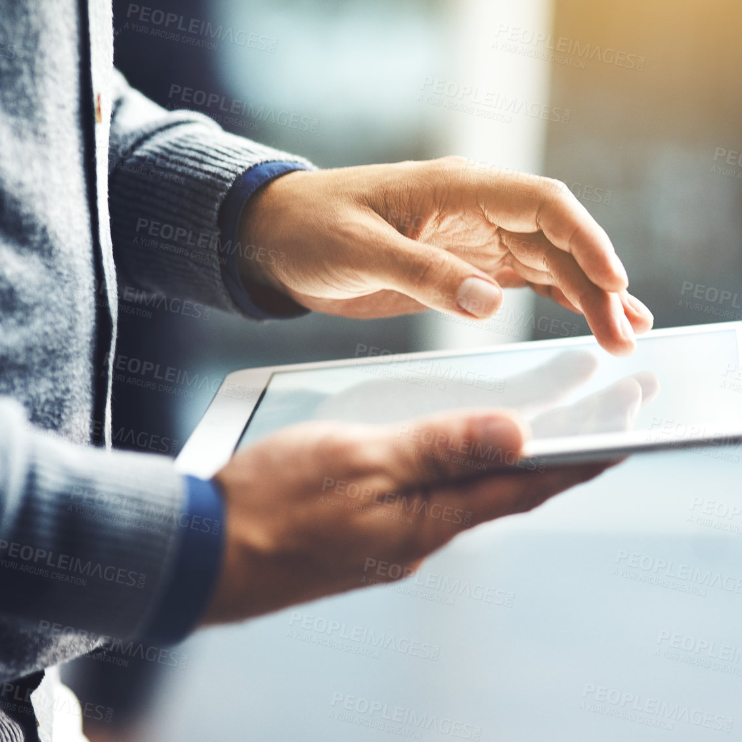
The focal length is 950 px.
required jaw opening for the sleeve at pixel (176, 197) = 118 millimetres
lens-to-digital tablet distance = 428 millimetres
